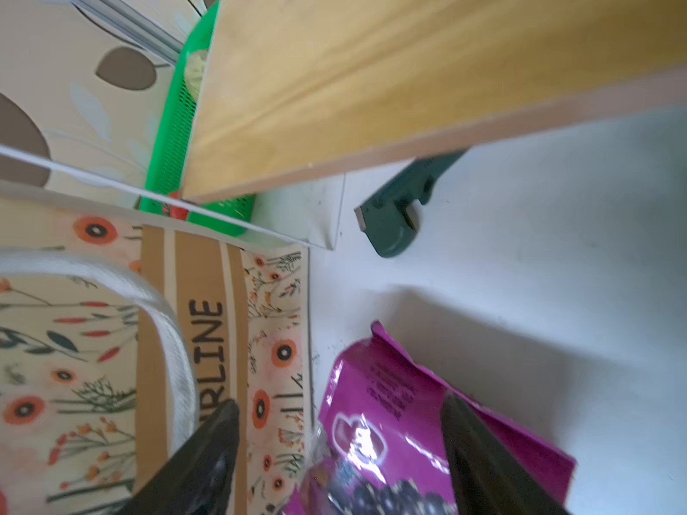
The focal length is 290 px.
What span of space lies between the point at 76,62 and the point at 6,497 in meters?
0.598

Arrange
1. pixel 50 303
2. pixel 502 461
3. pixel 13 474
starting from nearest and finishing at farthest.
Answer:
pixel 502 461, pixel 13 474, pixel 50 303

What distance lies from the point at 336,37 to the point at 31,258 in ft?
0.651

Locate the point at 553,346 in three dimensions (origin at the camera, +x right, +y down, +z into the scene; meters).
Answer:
(0.130, 0.051, 0.181)

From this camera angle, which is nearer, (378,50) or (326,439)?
(378,50)

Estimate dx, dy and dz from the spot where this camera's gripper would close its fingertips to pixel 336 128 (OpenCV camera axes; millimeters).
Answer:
(-1, -92, 8)

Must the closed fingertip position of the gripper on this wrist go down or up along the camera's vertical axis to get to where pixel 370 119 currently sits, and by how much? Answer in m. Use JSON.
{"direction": "up", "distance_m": 0.090}

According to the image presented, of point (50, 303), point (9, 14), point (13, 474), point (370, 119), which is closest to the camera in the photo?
point (370, 119)

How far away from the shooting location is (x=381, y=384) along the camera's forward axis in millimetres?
175

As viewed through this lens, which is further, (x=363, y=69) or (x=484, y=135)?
(x=363, y=69)

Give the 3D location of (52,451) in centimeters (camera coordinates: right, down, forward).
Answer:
(-15.4, 9.5, 15.3)

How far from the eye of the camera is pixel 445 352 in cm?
22.3

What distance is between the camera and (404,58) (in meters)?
0.088

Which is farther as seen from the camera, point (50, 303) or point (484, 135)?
point (50, 303)

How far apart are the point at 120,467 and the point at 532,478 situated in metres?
0.216

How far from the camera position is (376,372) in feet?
0.596

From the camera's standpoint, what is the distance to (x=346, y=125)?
10.0 cm

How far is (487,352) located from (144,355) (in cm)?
24.6

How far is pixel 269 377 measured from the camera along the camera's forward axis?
313 mm

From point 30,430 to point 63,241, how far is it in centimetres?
11.9

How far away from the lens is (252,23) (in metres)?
0.170

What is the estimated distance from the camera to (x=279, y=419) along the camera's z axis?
30.9 cm

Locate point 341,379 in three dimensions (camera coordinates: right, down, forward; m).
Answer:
(-0.001, 0.074, 0.188)

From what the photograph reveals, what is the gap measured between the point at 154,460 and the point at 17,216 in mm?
180

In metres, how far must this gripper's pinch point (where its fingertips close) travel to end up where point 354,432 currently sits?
0.093

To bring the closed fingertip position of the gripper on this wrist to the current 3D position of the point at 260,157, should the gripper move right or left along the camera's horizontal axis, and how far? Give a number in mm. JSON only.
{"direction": "left", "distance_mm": 38}

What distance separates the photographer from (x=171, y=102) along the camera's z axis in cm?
54.5
